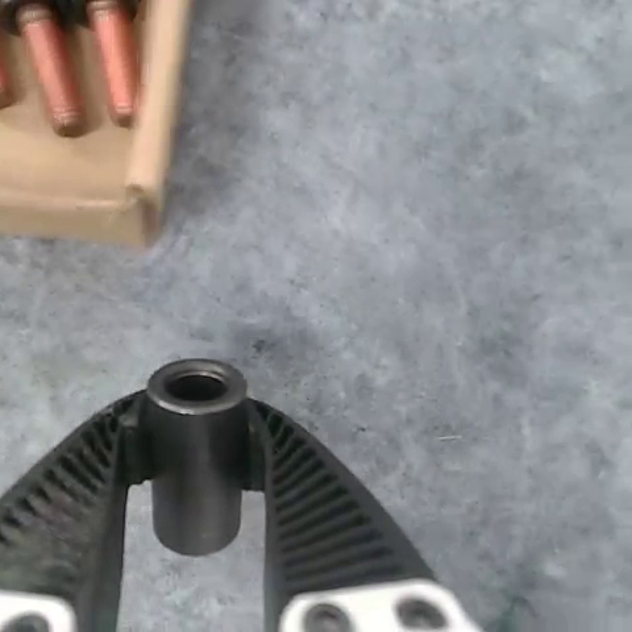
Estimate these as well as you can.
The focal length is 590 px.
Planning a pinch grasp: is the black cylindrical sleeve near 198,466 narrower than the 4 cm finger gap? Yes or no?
Yes
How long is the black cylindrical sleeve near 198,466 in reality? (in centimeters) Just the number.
4.1
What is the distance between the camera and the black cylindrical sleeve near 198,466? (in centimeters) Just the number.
11.3
